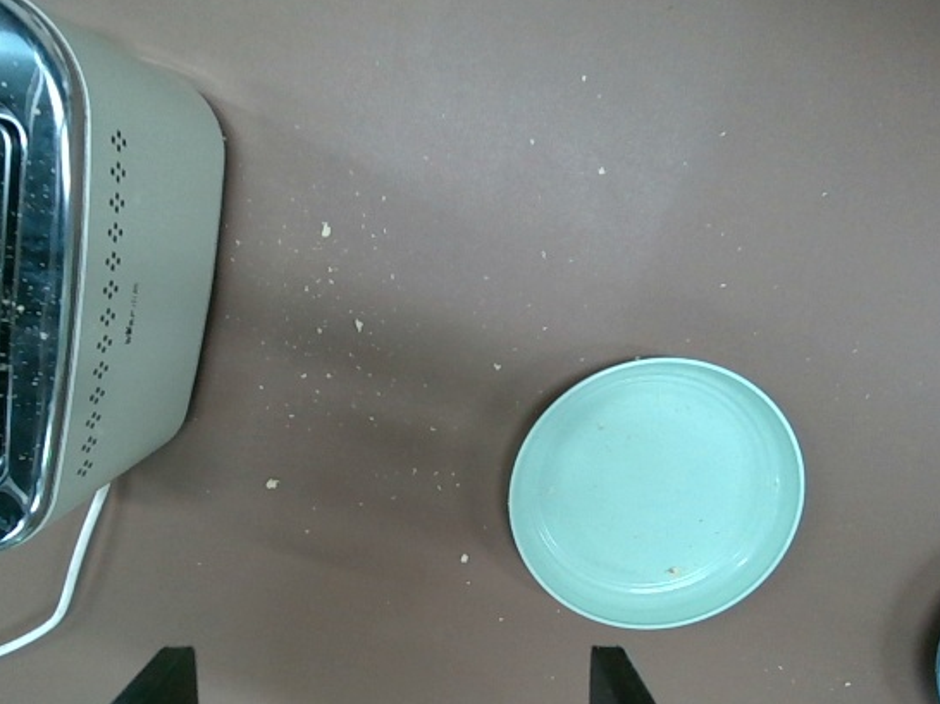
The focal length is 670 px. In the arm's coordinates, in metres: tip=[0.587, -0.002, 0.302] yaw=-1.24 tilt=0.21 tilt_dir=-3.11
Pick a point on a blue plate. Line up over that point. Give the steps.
Blue plate: pixel (656, 491)
Where the gripper would land: (449, 371)
Offset right in the picture ≈ 0.146 m
Offset up in the picture ≈ -0.086 m
Picture right, in the arm's axes = (cos(yaw), sin(yaw)) = (cos(-1.24), sin(-1.24)) = (0.325, -0.946)
Picture up, in the arm's axes = (-sin(yaw), cos(yaw)) = (0.946, 0.325)
Move = offset right × picture right + offset up × picture up = 0.146 × (0.325, -0.946) + (-0.086) × (0.946, 0.325) = (-0.034, -0.166) m
Goal = tip + move = (0.587, -0.002) + (-0.034, -0.166) = (0.553, -0.168) m
Length of the move = √((-0.034)² + (-0.166)²) = 0.169 m
Lined up to begin with (within 0.02 m)? 0.169 ≥ 0.02, so no
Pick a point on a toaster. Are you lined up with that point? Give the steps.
Toaster: pixel (50, 164)
Where the gripper would land: (449, 371)
Offset right in the picture ≈ -0.147 m
Offset up in the picture ≈ 0.128 m
Picture right, in the arm's axes = (cos(yaw), sin(yaw)) = (cos(-1.24), sin(-1.24)) = (0.325, -0.946)
Picture up, in the arm's axes = (-sin(yaw), cos(yaw)) = (0.946, 0.325)
Move = offset right × picture right + offset up × picture up = -0.147 × (0.325, -0.946) + 0.128 × (0.946, 0.325) = (0.073, 0.181) m
Goal = tip + move = (0.587, -0.002) + (0.073, 0.181) = (0.660, 0.179) m
Length of the move = √(0.073² + 0.181²) = 0.195 m
Lined up (within 0.02 m)? 0.195 ≥ 0.02, so no
